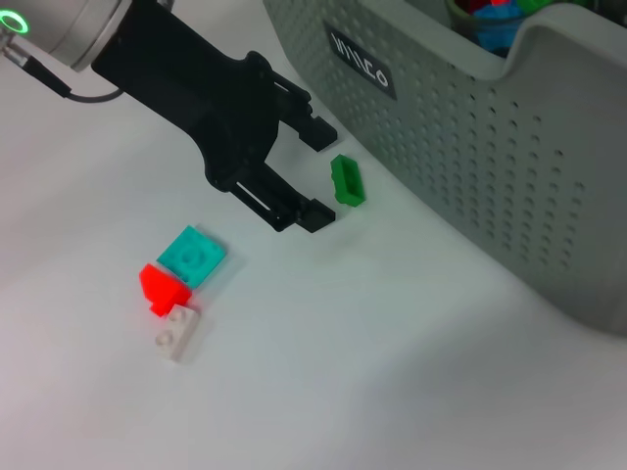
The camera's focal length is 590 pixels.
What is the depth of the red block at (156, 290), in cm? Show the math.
True size ~ 3.0 cm
Edges: (140, 281), (180, 305)
Apparent size = sqrt((180 - 140)**2 + (305 - 281)**2) = 47 px
Distance = focal length * true size / apparent size = 590 * 3.0 / 47 = 37.7 cm
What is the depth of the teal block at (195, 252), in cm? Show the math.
True size ~ 3.1 cm
Edges: (175, 276), (208, 239)
Apparent size = sqrt((208 - 175)**2 + (276 - 239)**2) = 50 px
Distance = focal length * true size / apparent size = 590 * 3.1 / 50 = 36.6 cm
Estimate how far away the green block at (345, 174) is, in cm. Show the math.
True size ~ 3.4 cm
Edges: (341, 154), (352, 206)
Apparent size = sqrt((352 - 341)**2 + (206 - 154)**2) = 53 px
Distance = focal length * true size / apparent size = 590 * 3.4 / 53 = 37.8 cm
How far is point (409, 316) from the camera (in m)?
0.333
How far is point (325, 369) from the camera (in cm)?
33.0
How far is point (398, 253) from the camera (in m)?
0.354
